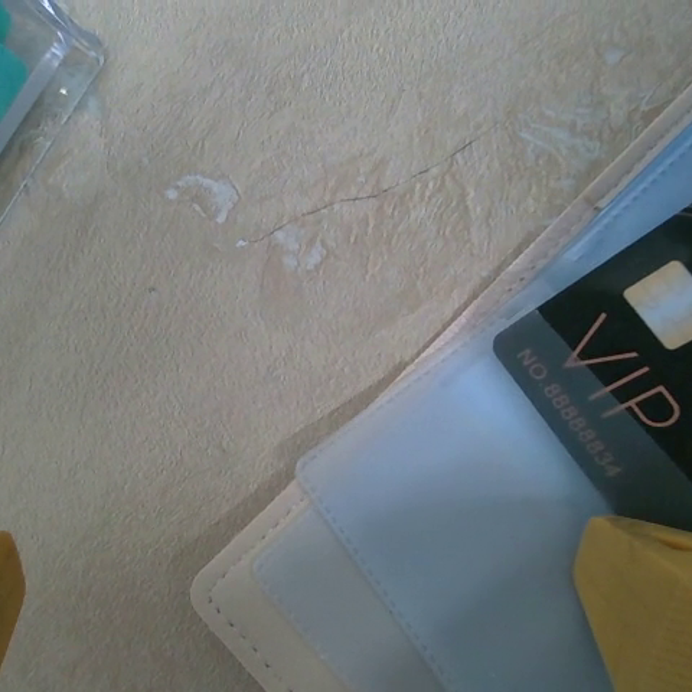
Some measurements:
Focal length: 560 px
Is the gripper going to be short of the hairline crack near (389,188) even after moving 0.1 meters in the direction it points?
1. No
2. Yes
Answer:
1.
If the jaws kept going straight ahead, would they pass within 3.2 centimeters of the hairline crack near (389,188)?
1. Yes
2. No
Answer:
2.
